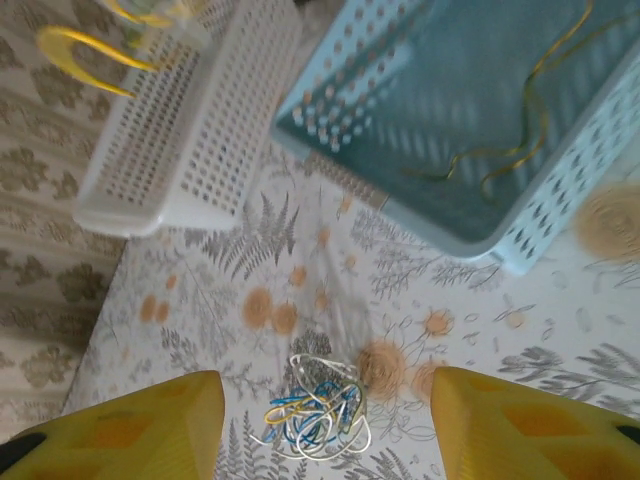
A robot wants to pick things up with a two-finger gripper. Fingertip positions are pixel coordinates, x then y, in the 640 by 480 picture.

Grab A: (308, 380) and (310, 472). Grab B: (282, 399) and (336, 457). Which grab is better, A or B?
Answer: A

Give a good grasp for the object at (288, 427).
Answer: [[303, 381], [311, 476]]

